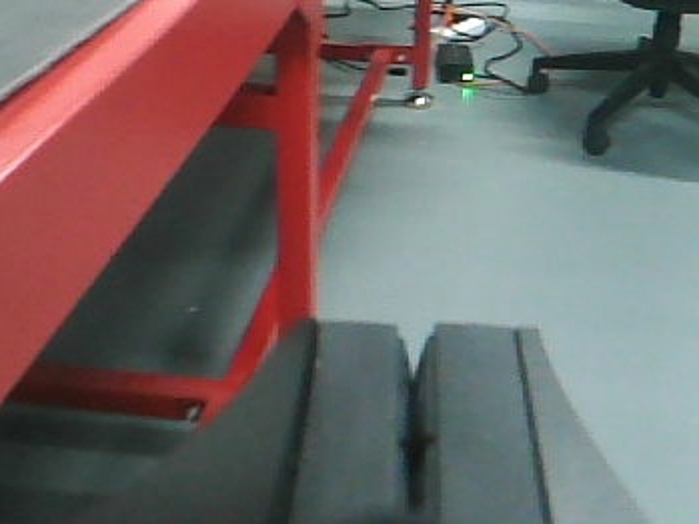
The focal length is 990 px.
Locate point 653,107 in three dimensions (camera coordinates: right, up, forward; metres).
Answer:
(0.787, 0.401, 2.517)

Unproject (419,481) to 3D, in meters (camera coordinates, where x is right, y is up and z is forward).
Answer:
(0.007, -0.020, 0.094)

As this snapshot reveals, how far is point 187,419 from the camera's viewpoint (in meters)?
1.42

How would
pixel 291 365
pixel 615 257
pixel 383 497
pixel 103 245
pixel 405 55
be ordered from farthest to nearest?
pixel 405 55 → pixel 615 257 → pixel 103 245 → pixel 291 365 → pixel 383 497

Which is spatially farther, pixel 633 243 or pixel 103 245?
pixel 633 243

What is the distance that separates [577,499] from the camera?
0.09 m

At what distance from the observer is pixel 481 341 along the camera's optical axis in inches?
4.49

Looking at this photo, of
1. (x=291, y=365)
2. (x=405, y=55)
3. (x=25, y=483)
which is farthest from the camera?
(x=405, y=55)

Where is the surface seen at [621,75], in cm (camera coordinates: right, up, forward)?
(75.7, 52.0, 270.2)

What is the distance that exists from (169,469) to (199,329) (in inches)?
63.95

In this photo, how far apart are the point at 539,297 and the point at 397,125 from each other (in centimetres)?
80.6

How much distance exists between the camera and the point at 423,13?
2412 mm

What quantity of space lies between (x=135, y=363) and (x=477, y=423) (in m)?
1.57

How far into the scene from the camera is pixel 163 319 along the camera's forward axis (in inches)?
67.63

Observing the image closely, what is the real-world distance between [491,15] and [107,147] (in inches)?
110.91

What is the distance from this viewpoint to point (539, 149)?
7.584ft

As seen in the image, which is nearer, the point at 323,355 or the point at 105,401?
the point at 323,355

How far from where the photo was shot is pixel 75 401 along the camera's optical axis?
1429 millimetres

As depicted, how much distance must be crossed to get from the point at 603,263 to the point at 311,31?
104.6cm

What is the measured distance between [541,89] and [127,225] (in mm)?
2157

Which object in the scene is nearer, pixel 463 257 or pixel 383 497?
pixel 383 497

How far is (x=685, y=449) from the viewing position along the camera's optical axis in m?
1.45

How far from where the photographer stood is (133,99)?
54.7 cm
